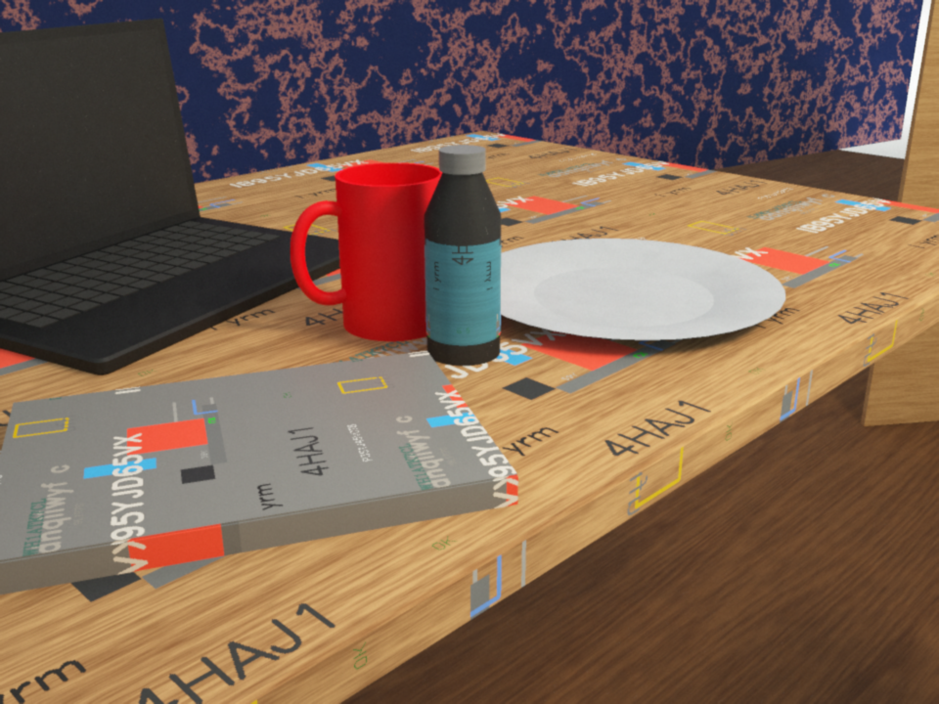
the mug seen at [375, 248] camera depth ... 674 millimetres.
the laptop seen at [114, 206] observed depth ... 884 millimetres.
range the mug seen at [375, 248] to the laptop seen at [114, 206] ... 334 millimetres.
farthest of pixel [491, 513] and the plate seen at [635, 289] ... The plate seen at [635, 289].
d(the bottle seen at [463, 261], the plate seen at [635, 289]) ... 209 millimetres.
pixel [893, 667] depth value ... 1432 millimetres.
